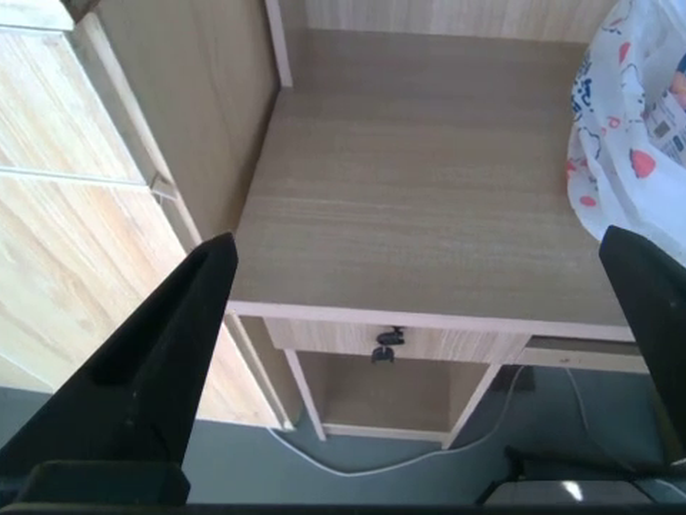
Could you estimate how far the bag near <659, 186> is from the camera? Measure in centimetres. ~40.4 cm
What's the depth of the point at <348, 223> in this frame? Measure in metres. ~0.489 m
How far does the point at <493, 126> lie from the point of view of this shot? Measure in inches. ~22.4 in
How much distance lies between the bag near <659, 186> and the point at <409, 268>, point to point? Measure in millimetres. ~232 mm
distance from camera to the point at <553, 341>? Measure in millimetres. ~510 mm
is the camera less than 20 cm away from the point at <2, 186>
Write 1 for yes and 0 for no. 0
